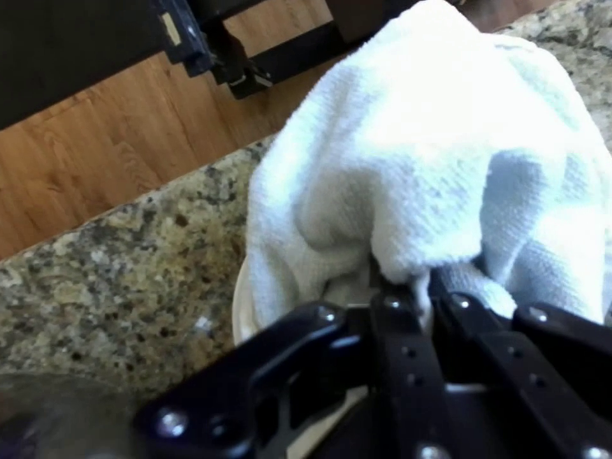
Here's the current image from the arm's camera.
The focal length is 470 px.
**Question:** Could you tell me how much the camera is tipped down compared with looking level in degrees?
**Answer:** 75

